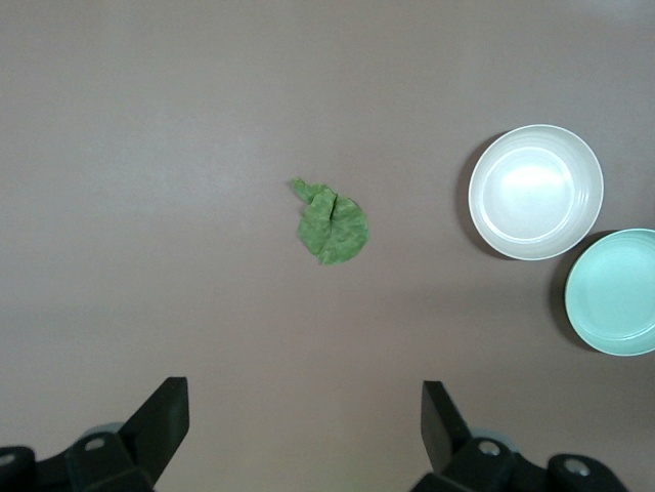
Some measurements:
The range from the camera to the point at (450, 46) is 0.58 metres.
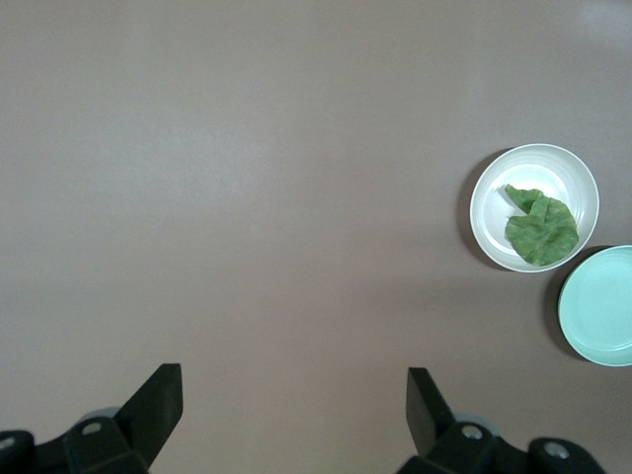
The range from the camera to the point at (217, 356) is 0.64 metres.
